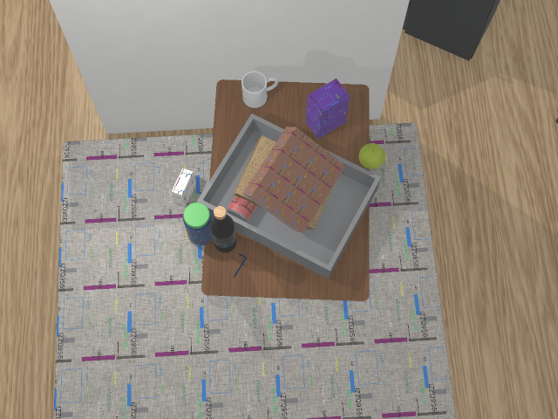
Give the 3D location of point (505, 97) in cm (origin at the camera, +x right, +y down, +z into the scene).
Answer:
(86.3, -42.7, 318.8)

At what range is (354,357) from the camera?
7.059 ft

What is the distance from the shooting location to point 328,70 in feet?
9.172

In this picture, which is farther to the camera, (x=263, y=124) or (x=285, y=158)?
(x=263, y=124)

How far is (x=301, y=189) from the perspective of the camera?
7.067ft

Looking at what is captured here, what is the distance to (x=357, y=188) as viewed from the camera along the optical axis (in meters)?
2.316

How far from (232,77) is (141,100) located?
0.347 m

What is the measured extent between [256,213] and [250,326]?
1.033 feet

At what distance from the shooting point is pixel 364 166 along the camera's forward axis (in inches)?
91.01

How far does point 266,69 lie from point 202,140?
50.8 cm

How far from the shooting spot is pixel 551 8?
10.934 ft

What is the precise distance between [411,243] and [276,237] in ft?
1.201

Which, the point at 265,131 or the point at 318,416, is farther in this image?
the point at 265,131

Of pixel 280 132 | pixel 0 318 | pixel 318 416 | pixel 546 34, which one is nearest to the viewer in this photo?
pixel 318 416

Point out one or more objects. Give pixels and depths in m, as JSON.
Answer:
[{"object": "mug", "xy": [255, 88], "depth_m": 2.427}]

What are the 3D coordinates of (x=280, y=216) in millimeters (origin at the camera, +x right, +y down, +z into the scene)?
(3, 17, 2139)

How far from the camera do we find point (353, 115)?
2400mm

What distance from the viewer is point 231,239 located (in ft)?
7.142
